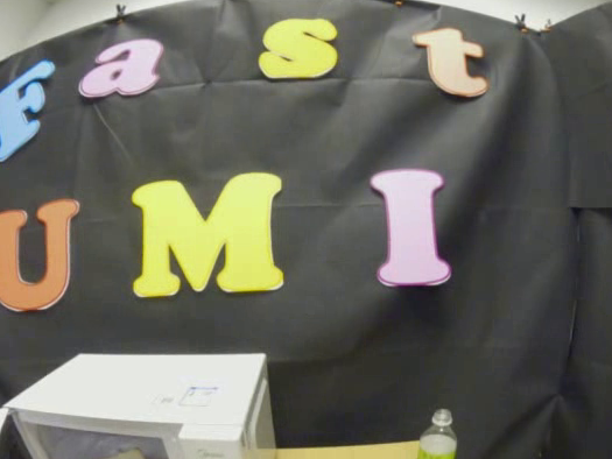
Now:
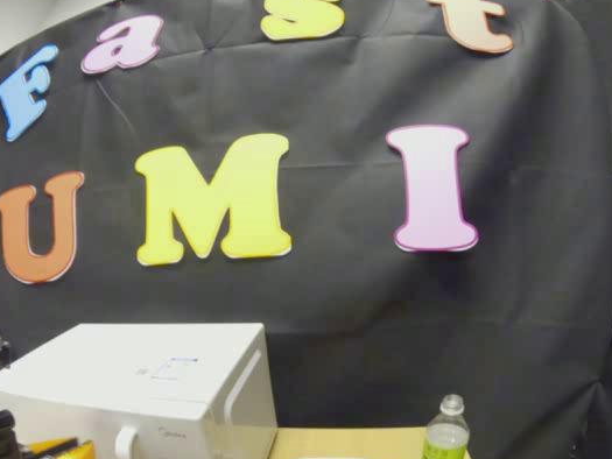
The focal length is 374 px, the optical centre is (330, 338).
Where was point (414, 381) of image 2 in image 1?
[394, 401]
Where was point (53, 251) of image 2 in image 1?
[44, 279]
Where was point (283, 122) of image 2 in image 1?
[276, 162]
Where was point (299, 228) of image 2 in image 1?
[290, 265]
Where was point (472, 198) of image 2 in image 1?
[446, 237]
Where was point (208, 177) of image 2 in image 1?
[204, 213]
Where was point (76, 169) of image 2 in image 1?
[70, 197]
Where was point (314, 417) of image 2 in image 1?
[306, 437]
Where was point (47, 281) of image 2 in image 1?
[37, 309]
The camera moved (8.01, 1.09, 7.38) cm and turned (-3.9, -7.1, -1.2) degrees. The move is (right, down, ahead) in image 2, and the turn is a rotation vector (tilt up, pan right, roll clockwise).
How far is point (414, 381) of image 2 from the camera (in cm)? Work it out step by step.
In image 1: (394, 401)
Lens distortion: too large to triangulate
Depth by eye: about 82.1 cm
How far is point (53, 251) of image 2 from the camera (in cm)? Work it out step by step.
In image 1: (44, 279)
Lens distortion: too large to triangulate
Depth by eye: about 74.5 cm
